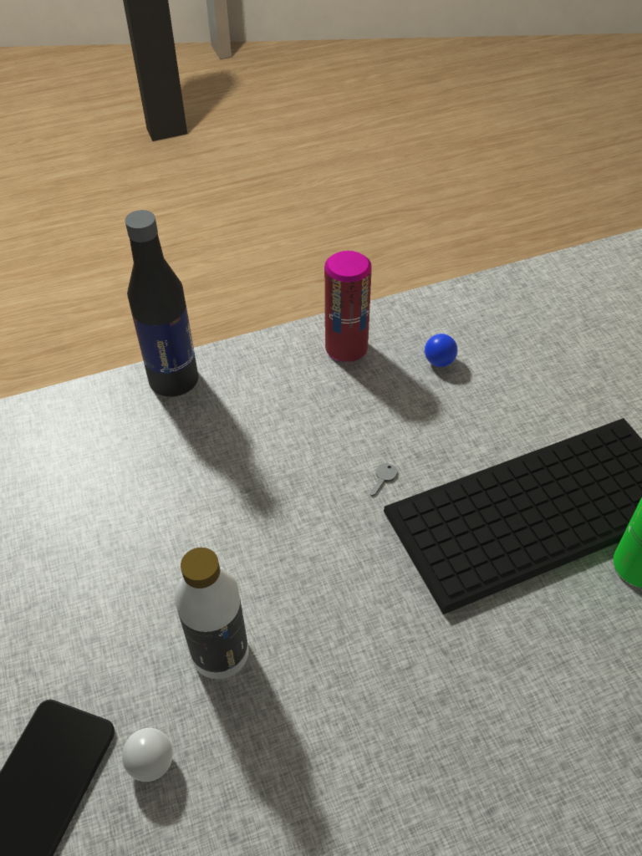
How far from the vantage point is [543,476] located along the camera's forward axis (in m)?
0.894

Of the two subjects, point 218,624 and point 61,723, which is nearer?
point 218,624

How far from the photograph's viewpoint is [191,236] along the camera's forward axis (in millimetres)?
2691

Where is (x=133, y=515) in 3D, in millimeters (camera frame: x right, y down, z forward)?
(-198, 92, 887)

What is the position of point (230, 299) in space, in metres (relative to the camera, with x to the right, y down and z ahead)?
(-0.269, -0.381, 2.497)

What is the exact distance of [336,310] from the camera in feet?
3.163

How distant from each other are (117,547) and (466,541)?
1.167ft

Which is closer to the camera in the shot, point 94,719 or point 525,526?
point 94,719

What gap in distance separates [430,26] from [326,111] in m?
0.730

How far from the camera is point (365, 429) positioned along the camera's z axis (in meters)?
0.960

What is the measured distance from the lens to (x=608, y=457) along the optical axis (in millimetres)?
909

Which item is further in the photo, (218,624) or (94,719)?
(94,719)

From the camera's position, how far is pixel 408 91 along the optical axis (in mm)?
3260

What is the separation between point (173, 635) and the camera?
79.9 cm

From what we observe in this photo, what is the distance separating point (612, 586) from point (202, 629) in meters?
0.407

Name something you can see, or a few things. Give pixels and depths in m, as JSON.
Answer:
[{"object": "bottle", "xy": [211, 615], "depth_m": 0.683}, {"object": "keyboard", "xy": [522, 515], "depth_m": 0.862}]

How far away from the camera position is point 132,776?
693mm

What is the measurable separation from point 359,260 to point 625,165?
234.3 centimetres
